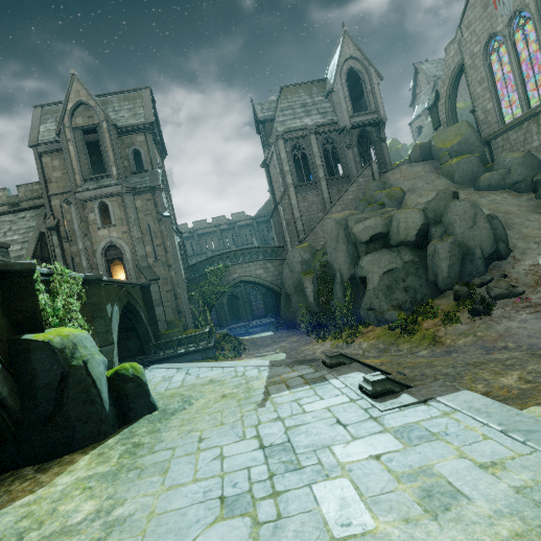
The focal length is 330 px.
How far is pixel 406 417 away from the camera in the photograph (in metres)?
6.29

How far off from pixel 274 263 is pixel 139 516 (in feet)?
84.6

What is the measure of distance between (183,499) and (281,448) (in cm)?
188

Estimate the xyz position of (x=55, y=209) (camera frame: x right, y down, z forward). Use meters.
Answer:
(-17.32, -4.90, 26.02)

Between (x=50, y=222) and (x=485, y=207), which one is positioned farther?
(x=50, y=222)

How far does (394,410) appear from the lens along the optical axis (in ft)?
21.8

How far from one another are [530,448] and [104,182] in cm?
2738

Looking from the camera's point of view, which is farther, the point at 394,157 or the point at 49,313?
the point at 394,157

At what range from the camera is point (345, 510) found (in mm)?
4141

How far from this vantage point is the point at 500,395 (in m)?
8.17

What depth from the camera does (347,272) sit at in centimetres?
2405

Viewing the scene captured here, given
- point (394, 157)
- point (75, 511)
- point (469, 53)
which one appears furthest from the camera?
point (394, 157)

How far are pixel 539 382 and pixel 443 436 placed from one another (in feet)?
16.6

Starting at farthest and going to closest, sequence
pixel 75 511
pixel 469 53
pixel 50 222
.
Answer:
pixel 469 53
pixel 50 222
pixel 75 511

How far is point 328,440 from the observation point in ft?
19.6

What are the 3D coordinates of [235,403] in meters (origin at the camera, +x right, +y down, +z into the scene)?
(-0.97, 3.63, 8.93)

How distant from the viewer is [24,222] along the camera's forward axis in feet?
86.6

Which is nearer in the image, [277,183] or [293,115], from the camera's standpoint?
[293,115]

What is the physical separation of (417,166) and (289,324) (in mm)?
17600

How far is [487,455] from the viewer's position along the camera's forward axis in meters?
4.74

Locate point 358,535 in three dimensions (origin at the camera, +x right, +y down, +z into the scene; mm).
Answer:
(981, 2974, 3719)

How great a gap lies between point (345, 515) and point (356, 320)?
20.9 metres

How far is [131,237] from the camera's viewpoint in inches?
976
